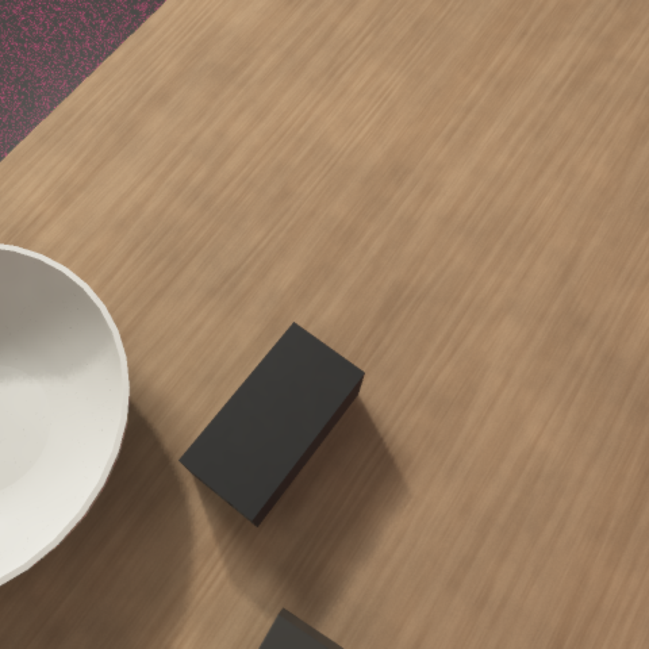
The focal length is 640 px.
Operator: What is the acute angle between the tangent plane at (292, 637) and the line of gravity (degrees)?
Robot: 89
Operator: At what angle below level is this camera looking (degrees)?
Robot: 68
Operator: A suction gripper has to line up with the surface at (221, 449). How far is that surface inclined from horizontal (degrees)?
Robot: 0
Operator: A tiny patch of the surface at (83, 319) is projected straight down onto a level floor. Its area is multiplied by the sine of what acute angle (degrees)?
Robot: 37
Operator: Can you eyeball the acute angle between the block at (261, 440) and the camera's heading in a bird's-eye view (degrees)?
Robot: 32
